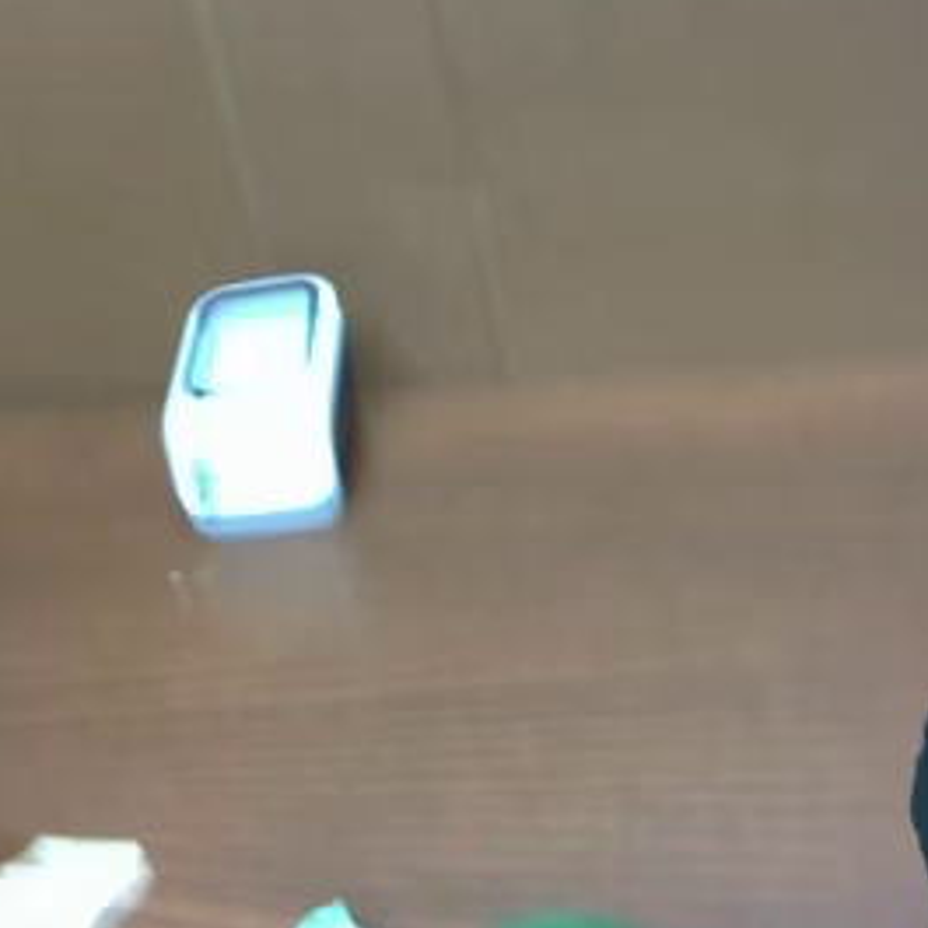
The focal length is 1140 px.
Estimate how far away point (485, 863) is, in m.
0.376
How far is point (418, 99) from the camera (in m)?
0.636
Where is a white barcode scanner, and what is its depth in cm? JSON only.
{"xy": [253, 407], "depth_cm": 58.6}
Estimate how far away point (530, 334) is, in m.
0.681
